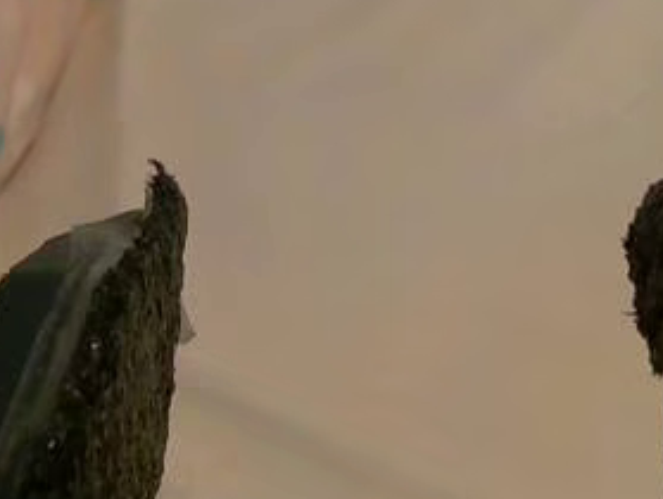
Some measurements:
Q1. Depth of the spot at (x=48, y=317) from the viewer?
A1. 7.5 centimeters

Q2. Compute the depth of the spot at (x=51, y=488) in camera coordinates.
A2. 6.4 centimeters

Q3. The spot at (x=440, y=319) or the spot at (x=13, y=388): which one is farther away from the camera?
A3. the spot at (x=440, y=319)

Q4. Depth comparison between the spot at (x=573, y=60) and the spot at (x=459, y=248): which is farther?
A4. the spot at (x=573, y=60)

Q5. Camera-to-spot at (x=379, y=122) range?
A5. 43.7 centimeters

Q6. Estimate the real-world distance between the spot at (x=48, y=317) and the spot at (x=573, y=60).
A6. 41.8 centimeters

